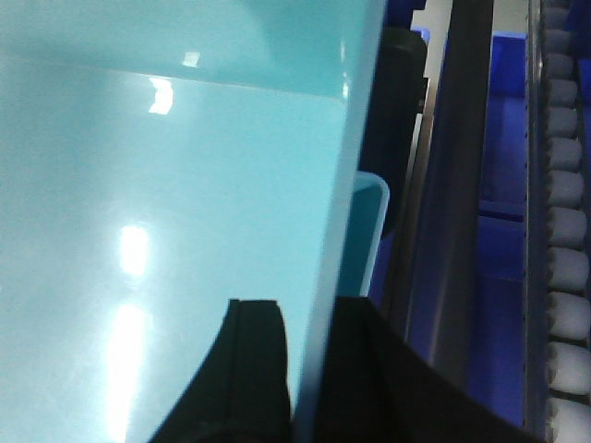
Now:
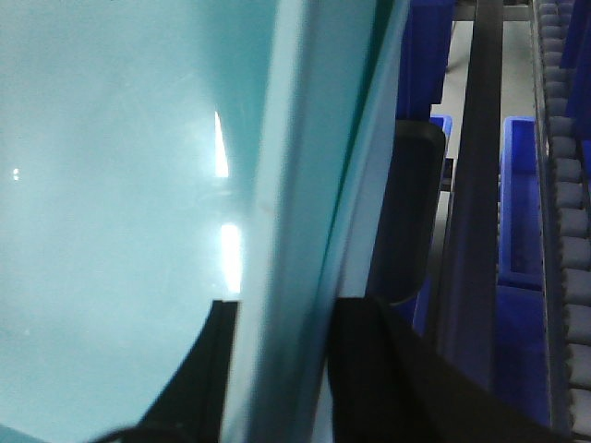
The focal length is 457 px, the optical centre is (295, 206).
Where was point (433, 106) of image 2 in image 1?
[415, 13]
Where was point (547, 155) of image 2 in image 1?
[539, 75]
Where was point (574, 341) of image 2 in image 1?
[558, 288]
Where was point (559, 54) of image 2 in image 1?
out of view
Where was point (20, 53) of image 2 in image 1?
out of view
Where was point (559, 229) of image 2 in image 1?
[548, 161]
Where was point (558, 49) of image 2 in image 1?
out of view
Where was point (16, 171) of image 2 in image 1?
out of view
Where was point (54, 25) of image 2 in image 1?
out of view
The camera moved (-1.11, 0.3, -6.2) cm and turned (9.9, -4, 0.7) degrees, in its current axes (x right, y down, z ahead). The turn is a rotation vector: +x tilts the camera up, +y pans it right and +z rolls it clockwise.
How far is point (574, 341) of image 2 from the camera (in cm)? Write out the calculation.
In image 1: (558, 288)
Lens distortion: small
Corrected for the turn = (558, 288) rotated by (-9.9, 4, -0.7) degrees = (618, 375)
Disparity in x = 618 − 574 = 44 px
Pixels from centre = 618 − 295 = 323 px
Depth = (focal length × move right − pixels from centre × move ahead) ÷ disparity = (457 × (-1.11) − 323 × (-6.2)) ÷ 44 = (-507.27 − (-2002.6)) ÷ 44 = 1495.33 ÷ 44 = 34.0 cm
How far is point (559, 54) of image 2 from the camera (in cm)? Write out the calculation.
In image 1: out of view, so can't triangulate
Depth ≈ 60.1 cm
